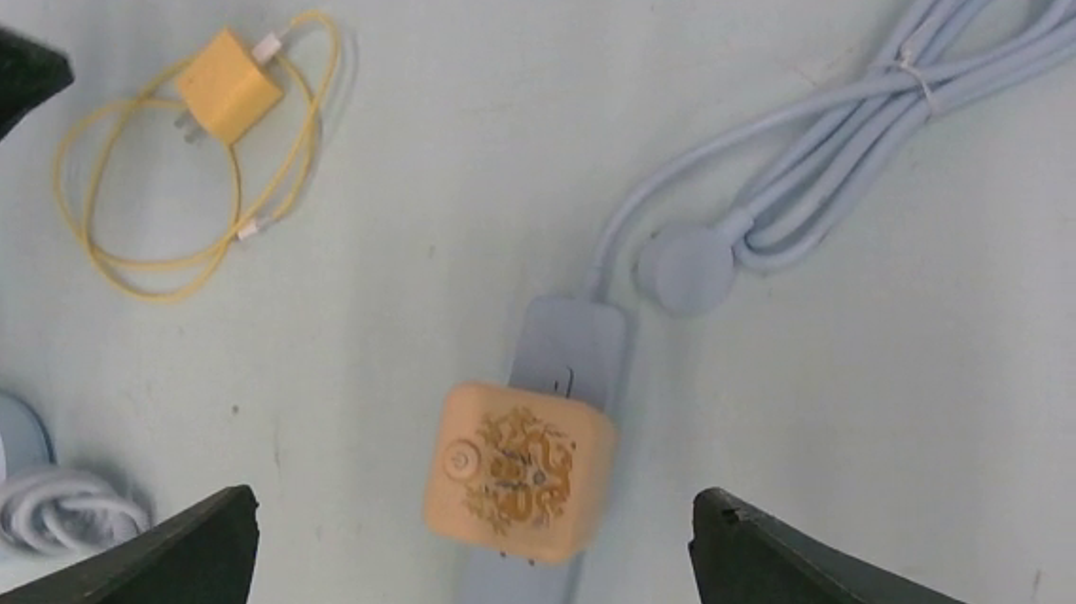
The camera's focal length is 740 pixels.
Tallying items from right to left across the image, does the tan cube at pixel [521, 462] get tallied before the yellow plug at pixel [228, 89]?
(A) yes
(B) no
A
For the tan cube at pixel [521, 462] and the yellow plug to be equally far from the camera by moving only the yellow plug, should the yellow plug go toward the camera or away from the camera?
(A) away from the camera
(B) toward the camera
B
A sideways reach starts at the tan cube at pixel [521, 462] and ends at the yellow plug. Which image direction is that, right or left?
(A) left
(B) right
A
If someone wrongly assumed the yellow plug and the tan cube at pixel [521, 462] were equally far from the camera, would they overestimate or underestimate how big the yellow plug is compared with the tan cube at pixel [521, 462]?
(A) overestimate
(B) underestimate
B
